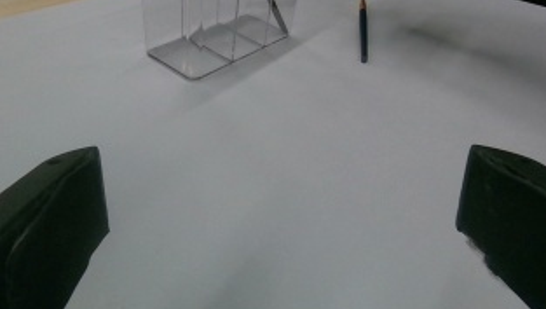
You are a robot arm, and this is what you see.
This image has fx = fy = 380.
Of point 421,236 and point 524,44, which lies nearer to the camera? point 421,236
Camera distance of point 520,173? 7.7 cm
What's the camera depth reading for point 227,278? 16.9 cm
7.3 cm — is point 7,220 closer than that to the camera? yes
